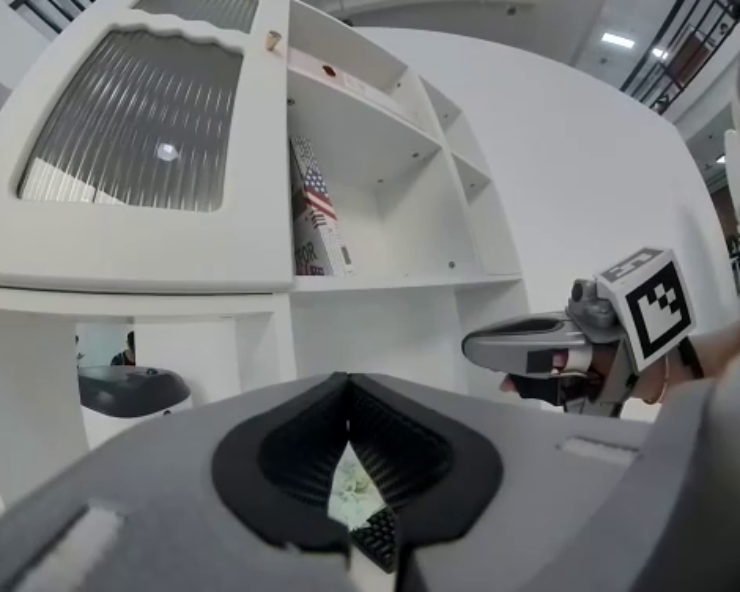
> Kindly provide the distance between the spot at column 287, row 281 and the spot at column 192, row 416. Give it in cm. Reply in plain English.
Measured point to point, the spot at column 287, row 281 and the spot at column 192, row 416 are 13.5 cm apart.
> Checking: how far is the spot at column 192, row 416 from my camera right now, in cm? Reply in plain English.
The scene depth at the spot at column 192, row 416 is 6.5 cm.
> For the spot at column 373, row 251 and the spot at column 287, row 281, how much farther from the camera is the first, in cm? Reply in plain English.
The spot at column 373, row 251 is farther from the camera than the spot at column 287, row 281 by 42.7 cm.
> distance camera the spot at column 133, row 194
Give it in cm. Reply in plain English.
By my estimate, the spot at column 133, row 194 is 11.8 cm from the camera.
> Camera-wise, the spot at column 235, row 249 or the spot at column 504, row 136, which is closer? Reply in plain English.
Between the spot at column 235, row 249 and the spot at column 504, row 136, the one closer to the camera is the spot at column 235, row 249.
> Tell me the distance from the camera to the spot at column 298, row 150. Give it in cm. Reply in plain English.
The distance between the lens and the spot at column 298, row 150 is 30.8 cm.
